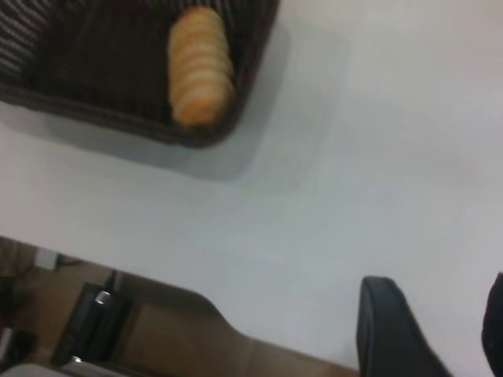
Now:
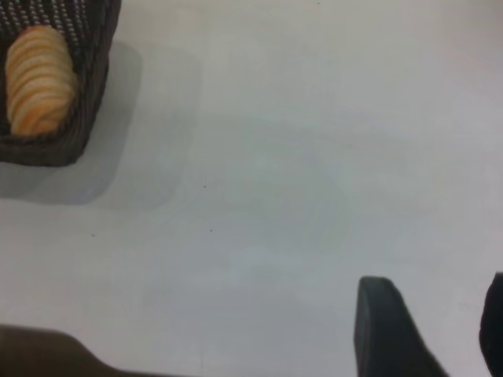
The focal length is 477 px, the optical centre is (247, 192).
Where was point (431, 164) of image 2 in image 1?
out of view
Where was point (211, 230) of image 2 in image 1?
[340, 224]
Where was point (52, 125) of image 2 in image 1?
[209, 116]
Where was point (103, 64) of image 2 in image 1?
[259, 57]
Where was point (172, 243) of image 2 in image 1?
[302, 231]
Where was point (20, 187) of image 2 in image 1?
[173, 160]
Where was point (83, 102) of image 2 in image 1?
[239, 98]
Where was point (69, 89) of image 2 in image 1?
[226, 81]
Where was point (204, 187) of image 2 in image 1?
[339, 180]
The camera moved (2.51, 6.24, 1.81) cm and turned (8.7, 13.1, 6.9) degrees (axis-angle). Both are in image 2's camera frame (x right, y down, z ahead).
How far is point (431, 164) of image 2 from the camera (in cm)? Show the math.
Same point in image 1: out of view, so can't triangulate
Depth by eye ≈ 49.5 cm
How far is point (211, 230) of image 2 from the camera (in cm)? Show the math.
Same point in image 1: (340, 224)
Lens distortion: small
Corrected for the turn = (340, 224) rotated by (-8.7, -13.1, -6.9) degrees = (238, 292)
Parallax in y = 292 − 230 = 62 px
Pixels from centre = 292 − 192 = 100 px
Depth = (focal length × move down − pixels from centre × move ahead) ÷ parallax = (477 × 6.24 − 100 × 1.81) ÷ 62 = (2976.48 − 181) ÷ 62 = 2795.48 ÷ 62 = 45.1 cm
